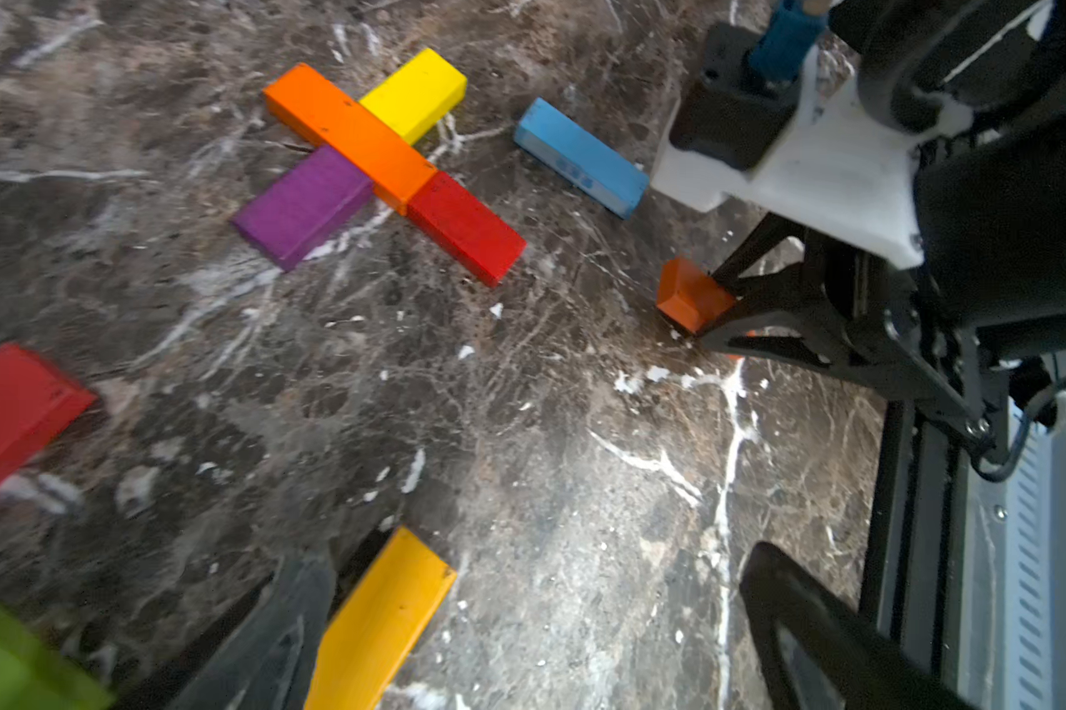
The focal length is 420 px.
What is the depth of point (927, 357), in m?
0.144
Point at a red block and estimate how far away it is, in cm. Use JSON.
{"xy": [446, 211], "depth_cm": 22.2}
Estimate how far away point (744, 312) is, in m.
0.193
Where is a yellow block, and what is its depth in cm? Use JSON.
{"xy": [421, 91], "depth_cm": 24.1}
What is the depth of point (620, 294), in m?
0.255
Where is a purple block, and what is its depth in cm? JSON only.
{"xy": [287, 221], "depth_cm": 19.6}
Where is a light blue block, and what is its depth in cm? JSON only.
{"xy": [570, 151], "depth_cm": 26.1}
